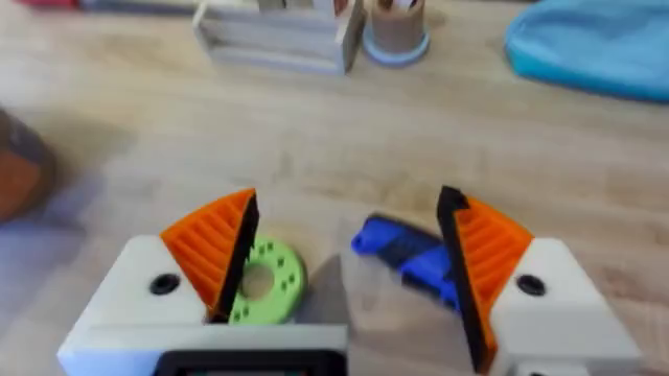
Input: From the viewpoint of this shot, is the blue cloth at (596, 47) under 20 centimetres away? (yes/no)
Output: no
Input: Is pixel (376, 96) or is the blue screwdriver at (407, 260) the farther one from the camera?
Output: pixel (376, 96)
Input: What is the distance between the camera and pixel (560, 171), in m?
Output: 0.39
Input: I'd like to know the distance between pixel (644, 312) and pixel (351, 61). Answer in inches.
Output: 15
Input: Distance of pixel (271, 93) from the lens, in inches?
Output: 18
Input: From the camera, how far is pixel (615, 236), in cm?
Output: 36
